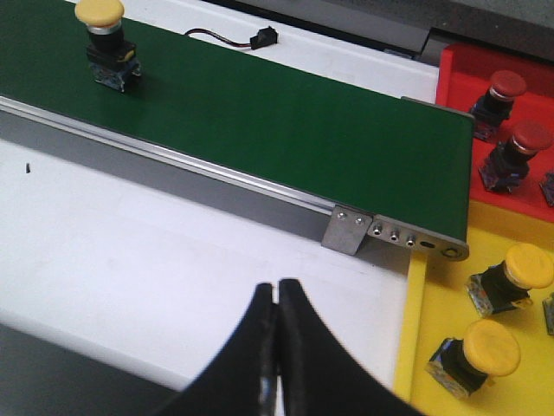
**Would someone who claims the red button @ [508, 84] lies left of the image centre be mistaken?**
yes

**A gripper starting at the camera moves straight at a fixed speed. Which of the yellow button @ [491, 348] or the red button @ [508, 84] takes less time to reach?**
the yellow button

